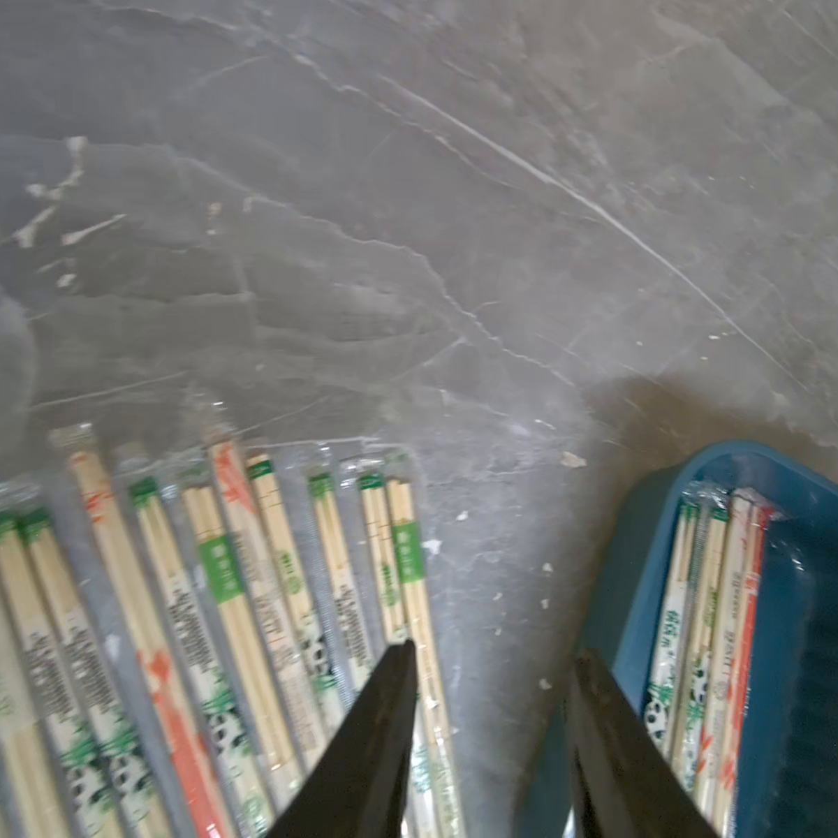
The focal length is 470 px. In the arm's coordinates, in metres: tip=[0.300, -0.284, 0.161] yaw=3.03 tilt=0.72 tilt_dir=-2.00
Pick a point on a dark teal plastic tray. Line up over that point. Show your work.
Dark teal plastic tray: at (830, 746)
Going straight down, the gripper lands at: (403, 580)
Gap right in the image ≈ 0.227 m
Gap up in the image ≈ -0.084 m
Image right, in the arm's axes = (cos(yaw), sin(yaw)) = (cos(3.03), sin(3.03)) = (-0.994, 0.111)
Image up, in the arm's axes = (-sin(yaw), cos(yaw)) = (-0.111, -0.994)
Move = gap right × image right + gap up × image up = 0.227 × (-0.994, 0.111) + (-0.084) × (-0.111, -0.994) = (-0.216, 0.109) m
New position = tip + move = (0.300, -0.284) + (-0.216, 0.109) = (0.084, -0.175) m
Length of the move = √((-0.216)² + 0.109²) = 0.242 m
Lined up before moving (within 0.02 m)? 0.242 ≥ 0.02, so no
